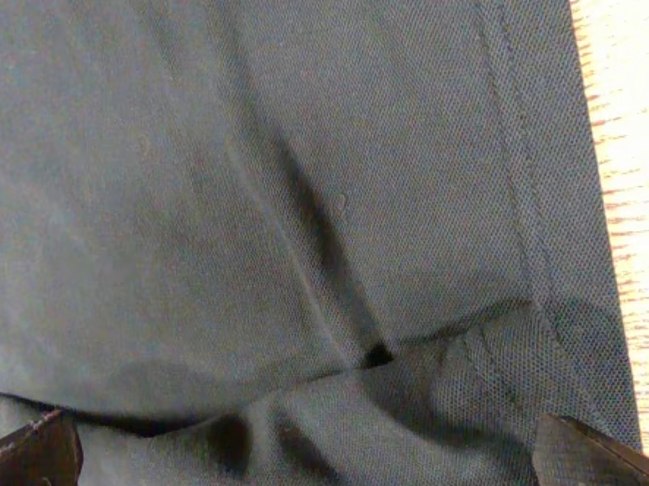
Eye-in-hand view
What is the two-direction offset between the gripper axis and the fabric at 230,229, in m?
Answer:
0.030 left; 0.015 up
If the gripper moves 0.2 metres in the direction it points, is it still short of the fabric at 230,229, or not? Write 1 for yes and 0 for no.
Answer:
0
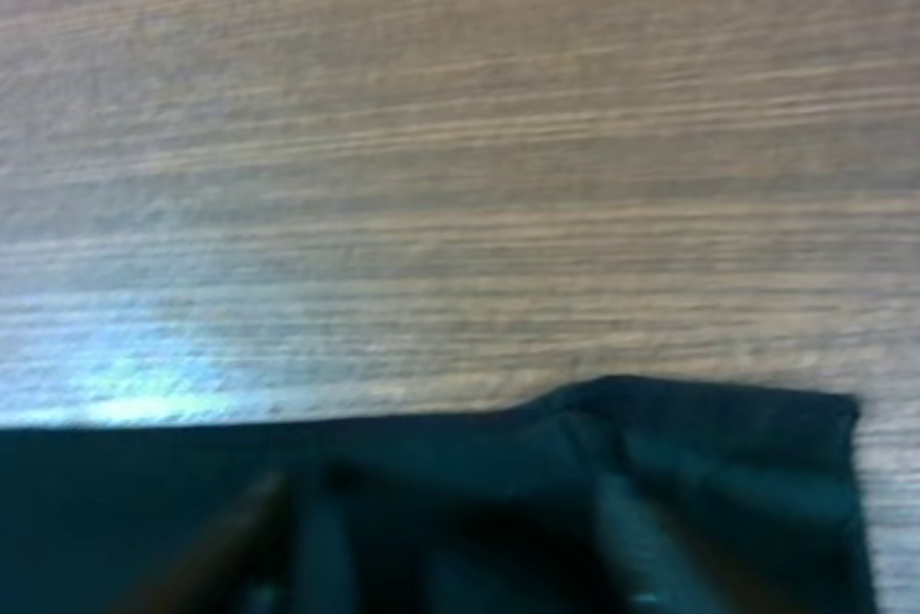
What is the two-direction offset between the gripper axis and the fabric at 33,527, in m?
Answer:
0.084 left; 0.024 down
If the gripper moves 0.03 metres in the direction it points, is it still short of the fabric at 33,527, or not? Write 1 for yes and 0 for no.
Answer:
0
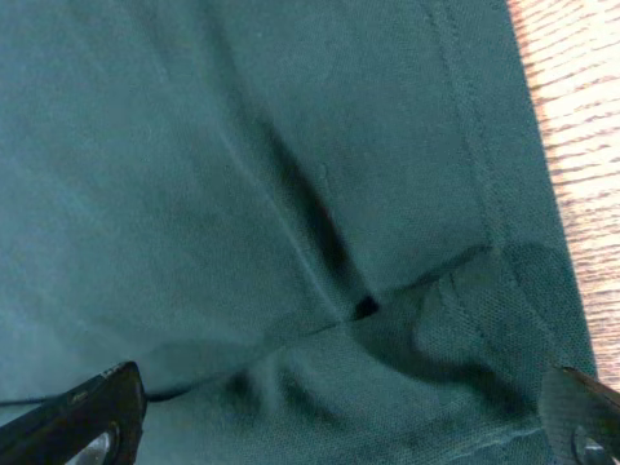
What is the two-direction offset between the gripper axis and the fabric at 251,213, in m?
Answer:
0.037 left; 0.014 up
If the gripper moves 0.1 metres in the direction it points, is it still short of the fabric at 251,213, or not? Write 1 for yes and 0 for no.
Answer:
0
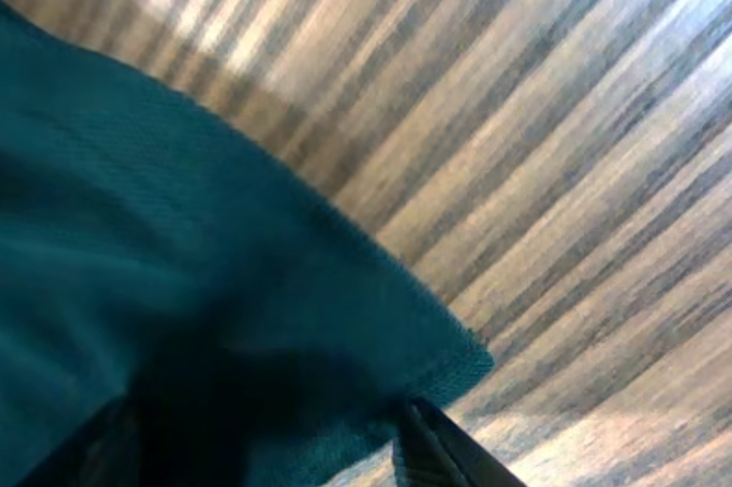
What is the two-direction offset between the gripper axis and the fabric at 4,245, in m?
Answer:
0.044 left; 0.026 up
